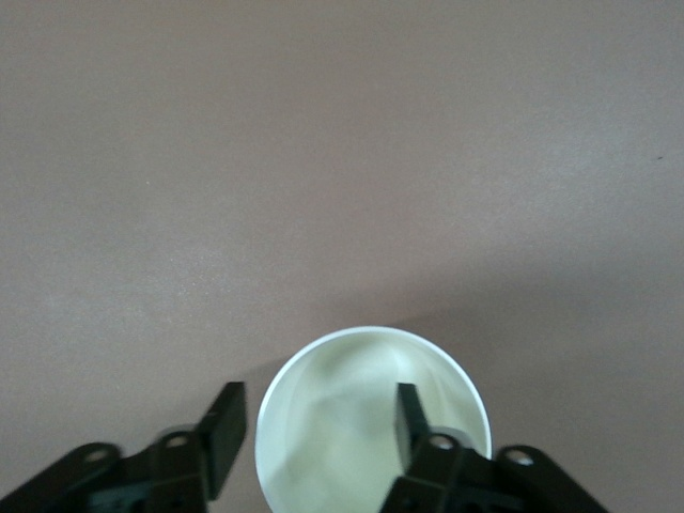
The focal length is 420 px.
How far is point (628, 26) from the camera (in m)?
0.24
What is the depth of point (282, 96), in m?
0.23
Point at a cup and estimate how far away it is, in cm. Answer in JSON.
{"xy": [326, 451], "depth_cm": 18.7}
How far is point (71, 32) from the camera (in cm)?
23.1
